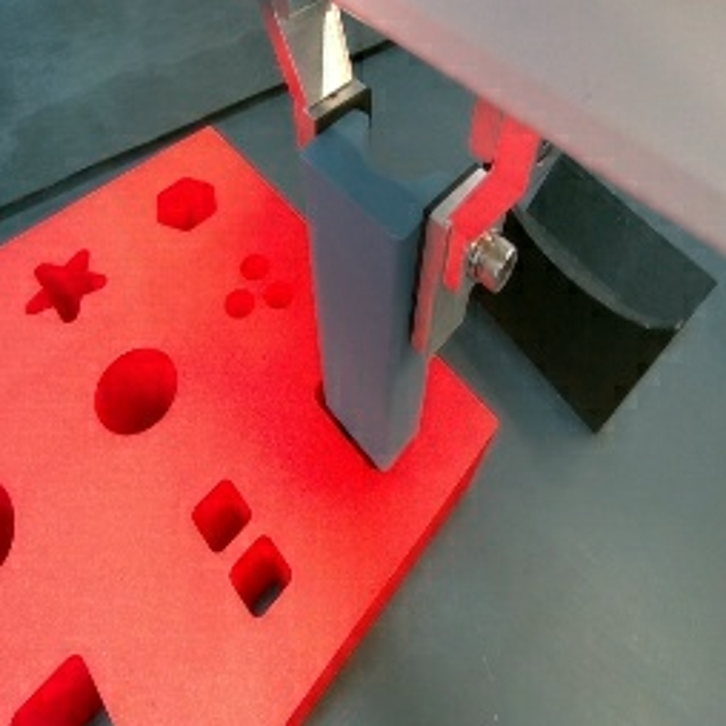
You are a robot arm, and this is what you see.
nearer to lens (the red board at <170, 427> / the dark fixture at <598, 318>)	red board
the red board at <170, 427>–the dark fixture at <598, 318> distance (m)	0.216
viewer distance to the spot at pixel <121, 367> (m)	0.208
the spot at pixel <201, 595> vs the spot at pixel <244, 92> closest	spot at pixel <201, 595>
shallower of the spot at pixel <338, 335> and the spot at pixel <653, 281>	spot at pixel <338, 335>
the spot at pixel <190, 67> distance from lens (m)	0.352
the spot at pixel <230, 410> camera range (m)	0.197
